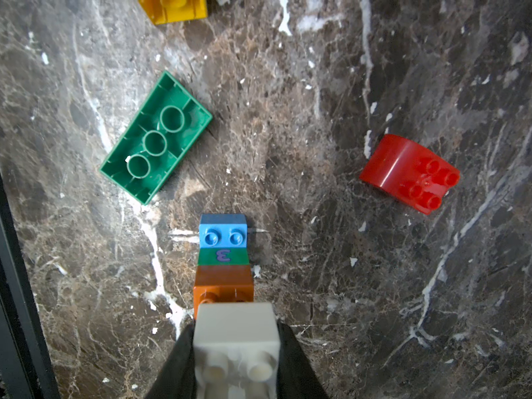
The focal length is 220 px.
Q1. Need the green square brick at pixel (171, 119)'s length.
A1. about 0.064 metres

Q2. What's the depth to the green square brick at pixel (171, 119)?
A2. about 0.127 metres

